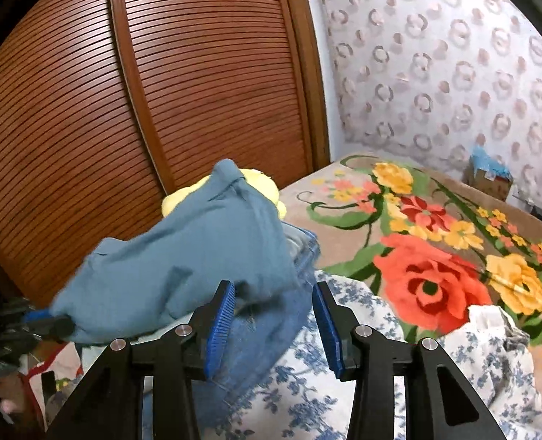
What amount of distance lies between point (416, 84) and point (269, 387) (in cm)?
167.6

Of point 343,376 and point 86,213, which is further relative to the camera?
point 86,213

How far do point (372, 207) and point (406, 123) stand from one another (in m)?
1.044

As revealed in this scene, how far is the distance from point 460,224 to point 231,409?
824 mm

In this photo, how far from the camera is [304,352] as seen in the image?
17.5 centimetres

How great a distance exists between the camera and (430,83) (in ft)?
3.298

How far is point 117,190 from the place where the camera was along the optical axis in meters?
0.573

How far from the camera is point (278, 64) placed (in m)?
0.784

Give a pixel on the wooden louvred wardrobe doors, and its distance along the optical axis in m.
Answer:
(164, 107), 0.571 m

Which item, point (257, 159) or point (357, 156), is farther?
point (357, 156)

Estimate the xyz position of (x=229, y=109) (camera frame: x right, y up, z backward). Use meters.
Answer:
(-0.143, 0.382, -0.724)

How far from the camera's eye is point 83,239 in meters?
0.527

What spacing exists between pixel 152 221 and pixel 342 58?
1673 millimetres

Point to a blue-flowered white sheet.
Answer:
(312, 403)

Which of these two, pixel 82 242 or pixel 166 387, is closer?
pixel 166 387

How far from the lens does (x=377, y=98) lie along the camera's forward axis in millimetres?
1357

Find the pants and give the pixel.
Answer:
(187, 266)

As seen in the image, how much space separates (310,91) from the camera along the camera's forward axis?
1248 millimetres

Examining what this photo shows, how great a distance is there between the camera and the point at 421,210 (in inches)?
26.43

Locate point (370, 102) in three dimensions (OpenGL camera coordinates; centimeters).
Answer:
(72.3, 86.8, -141.4)

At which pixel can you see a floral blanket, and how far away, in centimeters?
(442, 255), 51.2 centimeters
